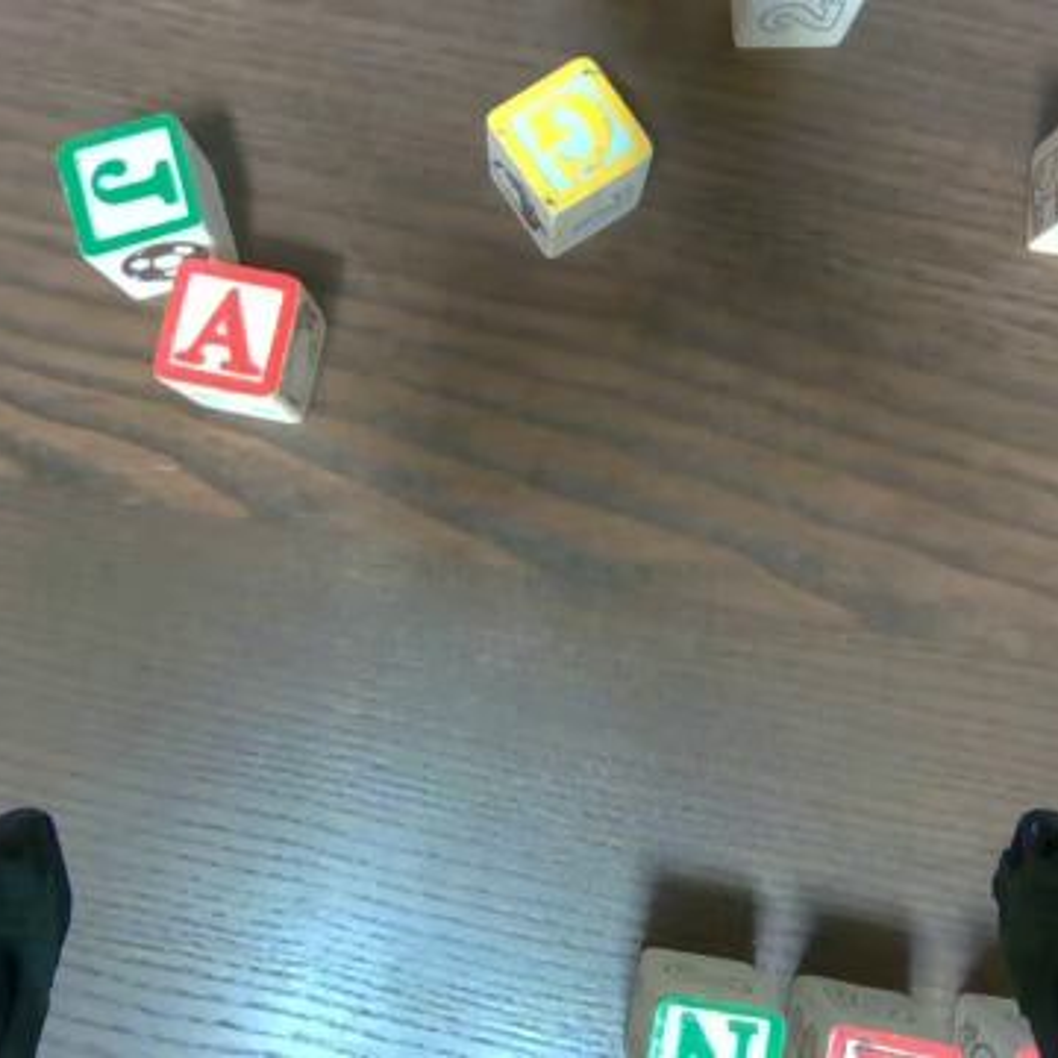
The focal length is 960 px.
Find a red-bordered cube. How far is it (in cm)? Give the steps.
Position in the image: (245, 324)
Opposite edges: (227, 408), (256, 267)
Apparent span = √((256 - 227)² + (408 - 267)²) = 144 px
True span ≈ 3.4 cm
Distance from the camera = focal length × true span / apparent span = 960 × 3.4 / 144 = 22.7 cm
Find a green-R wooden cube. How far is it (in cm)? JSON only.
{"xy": [136, 166], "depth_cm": 22.6}
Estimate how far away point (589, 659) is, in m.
0.247
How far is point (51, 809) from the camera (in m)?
0.243
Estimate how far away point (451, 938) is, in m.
0.241
